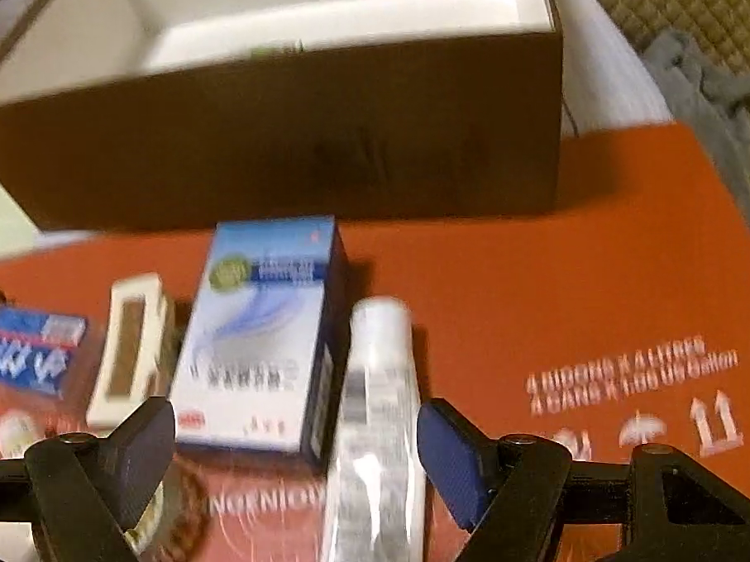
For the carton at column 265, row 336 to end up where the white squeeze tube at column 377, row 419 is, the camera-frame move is 4.8 cm to the right, 3.4 cm down and 1.5 cm back.
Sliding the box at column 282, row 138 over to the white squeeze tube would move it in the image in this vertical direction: down.
